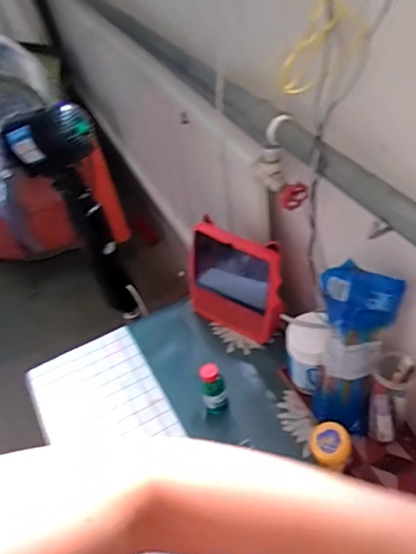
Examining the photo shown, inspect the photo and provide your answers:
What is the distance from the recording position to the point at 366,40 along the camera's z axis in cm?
52.3

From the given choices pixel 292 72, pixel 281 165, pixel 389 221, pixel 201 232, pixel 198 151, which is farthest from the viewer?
pixel 198 151

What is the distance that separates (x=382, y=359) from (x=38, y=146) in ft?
2.643

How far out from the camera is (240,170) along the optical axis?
98.1 centimetres

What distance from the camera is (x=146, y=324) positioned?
109.3 cm

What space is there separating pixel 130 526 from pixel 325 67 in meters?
0.567

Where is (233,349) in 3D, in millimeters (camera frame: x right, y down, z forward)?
(56, 153, 987)

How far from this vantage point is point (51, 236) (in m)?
1.304

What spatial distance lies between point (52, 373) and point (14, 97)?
1.997 feet

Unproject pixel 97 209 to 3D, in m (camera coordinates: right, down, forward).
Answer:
(-0.250, -0.152, 1.155)

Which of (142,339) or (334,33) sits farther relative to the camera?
(142,339)

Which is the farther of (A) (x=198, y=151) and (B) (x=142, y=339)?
(A) (x=198, y=151)

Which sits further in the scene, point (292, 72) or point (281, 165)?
point (281, 165)

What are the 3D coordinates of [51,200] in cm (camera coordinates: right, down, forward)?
(-35.4, -17.3, 116.7)

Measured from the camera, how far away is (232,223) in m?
1.124

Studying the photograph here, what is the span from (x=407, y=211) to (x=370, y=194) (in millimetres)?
59

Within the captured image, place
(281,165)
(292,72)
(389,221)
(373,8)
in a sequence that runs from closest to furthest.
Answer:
(373,8), (389,221), (292,72), (281,165)

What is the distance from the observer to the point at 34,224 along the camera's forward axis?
4.108 feet

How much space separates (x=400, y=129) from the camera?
622mm

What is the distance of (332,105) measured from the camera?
0.583 m

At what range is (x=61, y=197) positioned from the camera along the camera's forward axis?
1.148 m

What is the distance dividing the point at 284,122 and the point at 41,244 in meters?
0.839

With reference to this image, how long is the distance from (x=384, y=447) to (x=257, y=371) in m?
0.300
